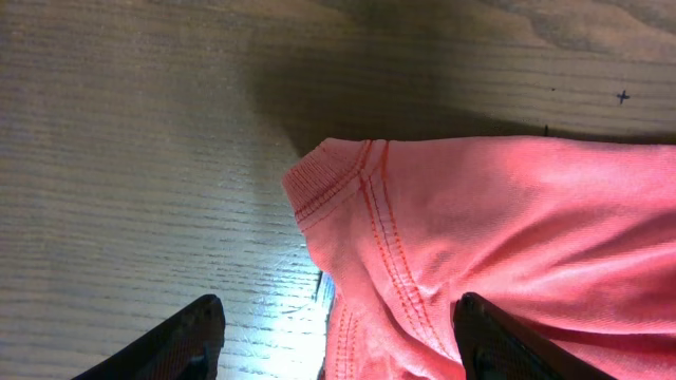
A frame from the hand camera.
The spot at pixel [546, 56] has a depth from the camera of 5.9 in.
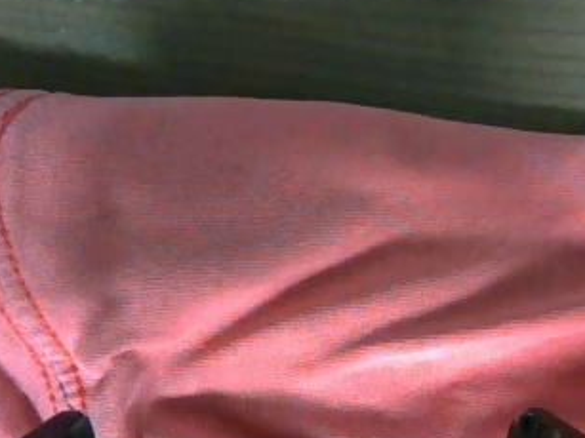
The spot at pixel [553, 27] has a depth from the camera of 6.0 in.
